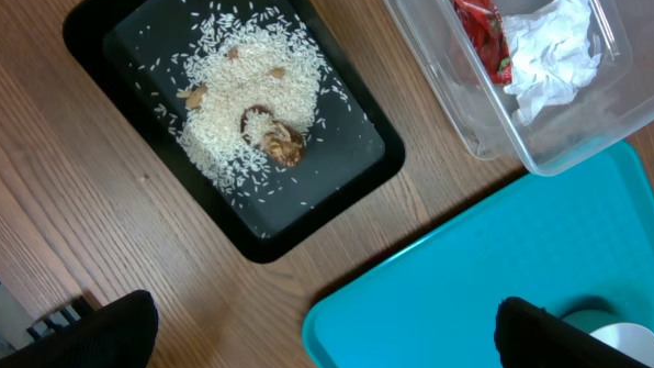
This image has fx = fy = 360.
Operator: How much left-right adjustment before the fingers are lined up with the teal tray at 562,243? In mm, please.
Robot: Right 268 mm
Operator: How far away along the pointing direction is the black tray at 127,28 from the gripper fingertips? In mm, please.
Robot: 279 mm
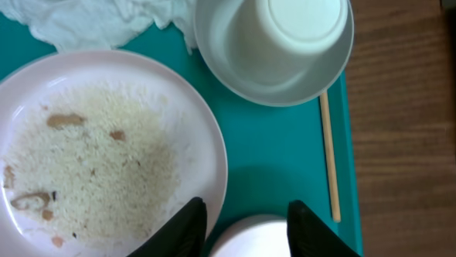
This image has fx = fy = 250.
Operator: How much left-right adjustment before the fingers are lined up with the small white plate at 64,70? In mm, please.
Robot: Left 135 mm
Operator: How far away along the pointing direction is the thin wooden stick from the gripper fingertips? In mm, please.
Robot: 102 mm
